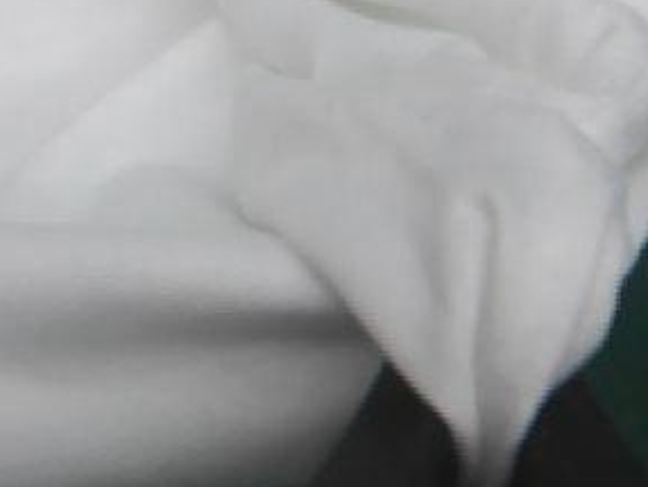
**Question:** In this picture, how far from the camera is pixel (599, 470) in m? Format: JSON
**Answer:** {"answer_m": 0.090}

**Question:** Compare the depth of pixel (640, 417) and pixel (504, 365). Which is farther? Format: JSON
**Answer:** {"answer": "pixel (640, 417)"}

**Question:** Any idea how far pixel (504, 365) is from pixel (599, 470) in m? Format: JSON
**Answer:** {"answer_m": 0.018}

